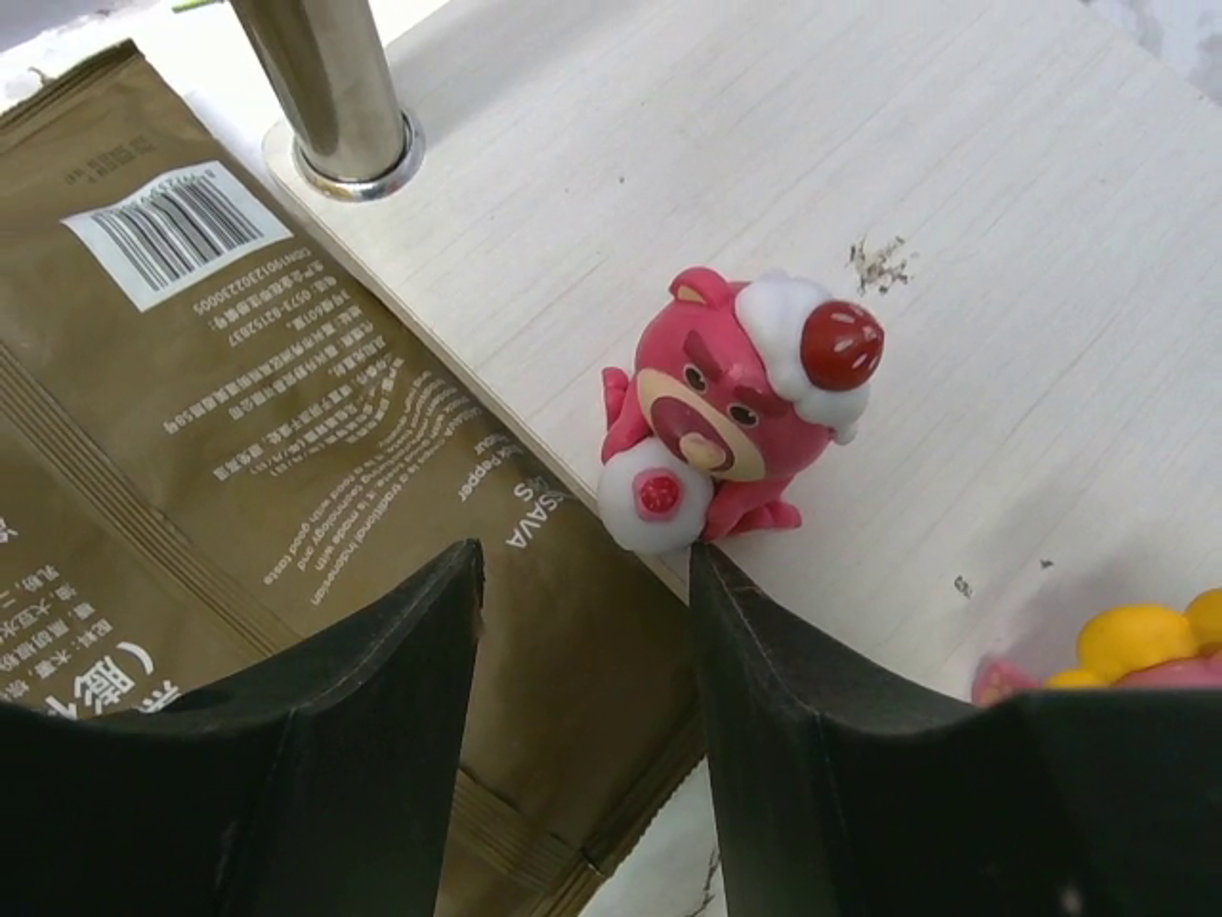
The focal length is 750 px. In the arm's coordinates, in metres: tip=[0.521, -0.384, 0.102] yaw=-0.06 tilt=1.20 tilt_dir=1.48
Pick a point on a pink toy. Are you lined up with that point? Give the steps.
Pink toy: pixel (753, 373)
Where the gripper would land if lowered straight down: (581, 589)
Gap right in the picture: about 0.025 m
Gap up in the picture: about 0.021 m
Picture right, in the arm's axes = (cos(yaw), sin(yaw)) = (cos(-0.06), sin(-0.06)) = (0.998, -0.060)
Picture up, in the arm's axes = (-sin(yaw), cos(yaw)) = (0.060, 0.998)
Move = gap right * picture right + gap up * picture up = 0.025 * (0.998, -0.060) + 0.021 * (0.060, 0.998) = (0.026, 0.019) m
Goal = tip + move = (0.521, -0.384) + (0.026, 0.019) = (0.547, -0.365) m
Length of the move = sqrt(0.026^2 + 0.019^2) = 0.032 m
Lined up (within 0.02 m)? 0.032 >= 0.02, so no
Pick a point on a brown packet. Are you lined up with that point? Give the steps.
Brown packet: pixel (235, 449)
Where the gripper would land if lowered straight down: (581, 589)
Gap right in the picture: about -0.092 m
Gap up in the picture: about 0.039 m
Picture right, in the arm's axes = (cos(yaw), sin(yaw)) = (cos(-0.06), sin(-0.06)) = (0.998, -0.060)
Picture up, in the arm's axes = (-sin(yaw), cos(yaw)) = (0.060, 0.998)
Move = gap right * picture right + gap up * picture up = -0.092 * (0.998, -0.060) + 0.039 * (0.060, 0.998) = (-0.089, 0.044) m
Goal = tip + move = (0.521, -0.384) + (-0.089, 0.044) = (0.432, -0.340) m
Length of the move = sqrt((-0.089)^2 + 0.044^2) = 0.099 m
Lined up (within 0.02 m)? 0.099 >= 0.02, so no
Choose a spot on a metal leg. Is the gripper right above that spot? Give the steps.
Metal leg: pixel (319, 52)
Where the gripper would land if lowered straight down: (581, 589)
Gap right in the picture: about -0.053 m
Gap up in the picture: about 0.093 m
Picture right, in the arm's axes = (cos(yaw), sin(yaw)) = (cos(-0.06), sin(-0.06)) = (0.998, -0.060)
Picture up, in the arm's axes = (-sin(yaw), cos(yaw)) = (0.060, 0.998)
Move = gap right * picture right + gap up * picture up = -0.053 * (0.998, -0.060) + 0.093 * (0.060, 0.998) = (-0.047, 0.096) m
Goal = tip + move = (0.521, -0.384) + (-0.047, 0.096) = (0.474, -0.288) m
Length of the move = sqrt((-0.047)^2 + 0.096^2) = 0.107 m
Lined up (within 0.02 m)? 0.107 >= 0.02, so no
